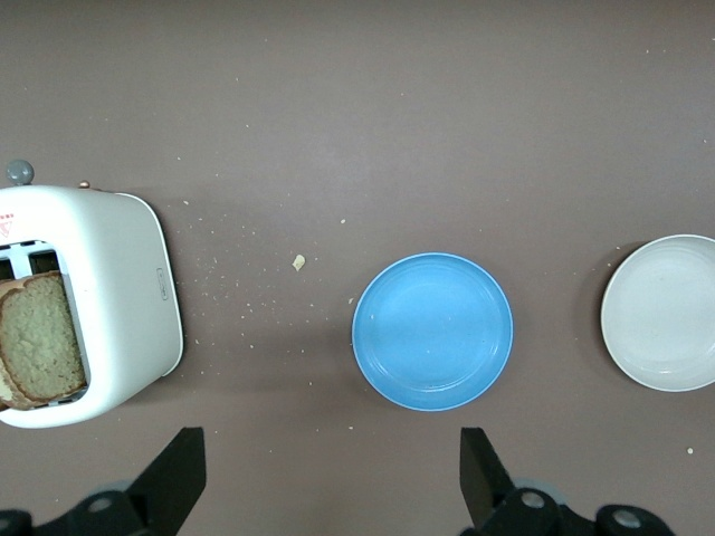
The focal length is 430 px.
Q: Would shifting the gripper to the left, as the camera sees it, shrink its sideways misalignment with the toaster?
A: yes
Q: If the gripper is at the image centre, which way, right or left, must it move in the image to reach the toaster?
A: left
